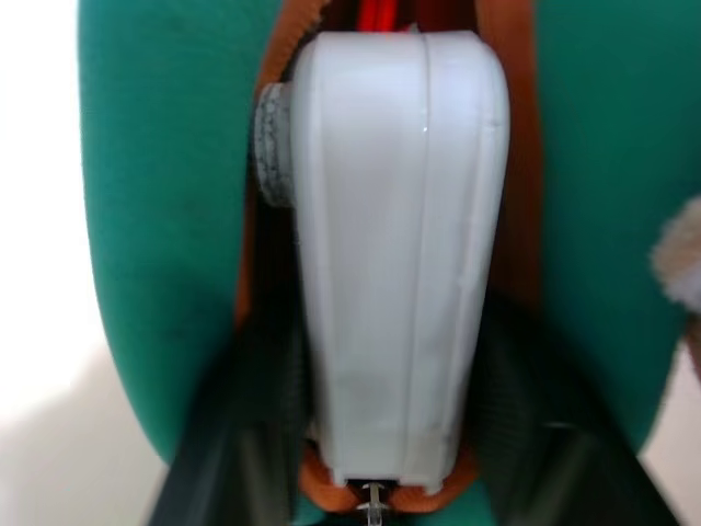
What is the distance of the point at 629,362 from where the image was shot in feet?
0.236

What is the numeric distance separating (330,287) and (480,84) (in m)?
0.037

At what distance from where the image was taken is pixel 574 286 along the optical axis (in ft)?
0.232

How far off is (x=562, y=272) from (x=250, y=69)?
0.059 m

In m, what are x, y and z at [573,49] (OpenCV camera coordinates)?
(0.033, -0.032, 0.064)

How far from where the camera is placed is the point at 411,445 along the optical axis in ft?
0.264

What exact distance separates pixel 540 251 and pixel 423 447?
1.64 inches

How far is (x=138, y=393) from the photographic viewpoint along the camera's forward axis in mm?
72

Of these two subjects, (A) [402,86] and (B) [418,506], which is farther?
(B) [418,506]

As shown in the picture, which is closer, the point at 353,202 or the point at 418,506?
the point at 353,202

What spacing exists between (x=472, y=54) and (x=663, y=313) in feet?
0.164

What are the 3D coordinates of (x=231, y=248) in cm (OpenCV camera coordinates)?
(-1.9, -0.3, 6.9)

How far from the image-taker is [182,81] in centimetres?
6.1

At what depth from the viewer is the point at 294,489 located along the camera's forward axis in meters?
0.067

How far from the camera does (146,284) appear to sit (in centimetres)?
6.8

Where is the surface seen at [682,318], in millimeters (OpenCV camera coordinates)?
(52, 8, 66)

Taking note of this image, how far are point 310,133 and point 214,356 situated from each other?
39mm

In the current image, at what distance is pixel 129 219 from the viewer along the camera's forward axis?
0.215ft

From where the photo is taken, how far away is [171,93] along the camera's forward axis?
0.202 ft

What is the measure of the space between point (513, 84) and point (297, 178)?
36 millimetres
